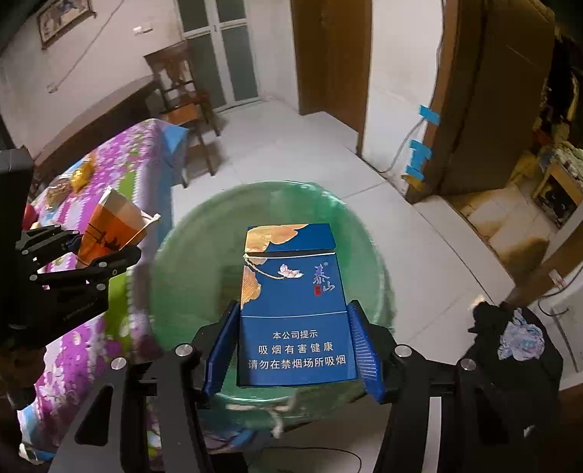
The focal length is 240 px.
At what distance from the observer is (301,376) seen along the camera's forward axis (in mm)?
89

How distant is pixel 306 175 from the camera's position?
145.1cm

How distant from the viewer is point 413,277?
0.978 m

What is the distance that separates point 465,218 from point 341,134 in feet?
3.750

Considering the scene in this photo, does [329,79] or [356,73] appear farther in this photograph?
[329,79]

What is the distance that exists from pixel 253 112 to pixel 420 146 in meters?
1.791

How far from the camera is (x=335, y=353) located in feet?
0.315

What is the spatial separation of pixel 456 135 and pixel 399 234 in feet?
2.116

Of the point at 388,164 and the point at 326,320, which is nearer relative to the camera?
the point at 326,320

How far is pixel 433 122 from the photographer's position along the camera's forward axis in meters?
0.841

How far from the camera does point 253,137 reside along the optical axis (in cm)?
181.9

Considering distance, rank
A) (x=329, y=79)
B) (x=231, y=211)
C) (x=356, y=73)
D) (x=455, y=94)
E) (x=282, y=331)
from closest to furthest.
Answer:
1. (x=282, y=331)
2. (x=231, y=211)
3. (x=455, y=94)
4. (x=356, y=73)
5. (x=329, y=79)

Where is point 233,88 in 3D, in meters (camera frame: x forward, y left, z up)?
(2.143, 0.642, 1.637)

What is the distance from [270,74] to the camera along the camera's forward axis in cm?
211.7

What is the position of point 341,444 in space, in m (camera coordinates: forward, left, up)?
(0.563, -0.174, -0.727)

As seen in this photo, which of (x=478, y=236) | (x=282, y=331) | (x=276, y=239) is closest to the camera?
(x=282, y=331)

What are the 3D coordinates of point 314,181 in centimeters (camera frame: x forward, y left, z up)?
(141.2, -13.9, 33.8)

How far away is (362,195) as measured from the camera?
1.314m

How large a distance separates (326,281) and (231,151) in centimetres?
180.9

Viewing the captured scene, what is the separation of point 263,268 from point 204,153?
156.7 cm

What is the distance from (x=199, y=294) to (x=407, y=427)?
30.4cm

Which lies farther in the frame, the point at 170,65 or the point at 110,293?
the point at 170,65

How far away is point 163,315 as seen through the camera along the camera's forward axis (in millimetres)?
207
